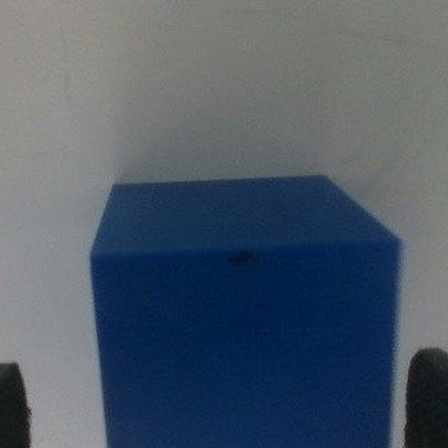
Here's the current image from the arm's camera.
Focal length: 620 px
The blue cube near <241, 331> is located 0.019 metres from the end effector's fingertips.
